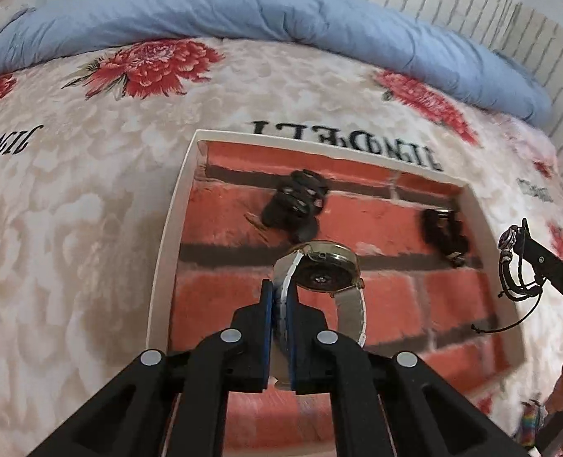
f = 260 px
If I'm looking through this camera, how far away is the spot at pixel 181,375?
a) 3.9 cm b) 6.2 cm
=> b
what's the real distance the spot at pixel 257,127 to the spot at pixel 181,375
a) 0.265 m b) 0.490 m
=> a
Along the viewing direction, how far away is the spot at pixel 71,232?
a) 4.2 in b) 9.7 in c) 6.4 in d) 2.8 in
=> c
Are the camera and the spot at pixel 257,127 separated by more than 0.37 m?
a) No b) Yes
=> a
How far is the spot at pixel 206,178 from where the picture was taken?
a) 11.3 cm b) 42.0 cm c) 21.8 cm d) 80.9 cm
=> c
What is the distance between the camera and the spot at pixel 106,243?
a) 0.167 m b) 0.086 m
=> a
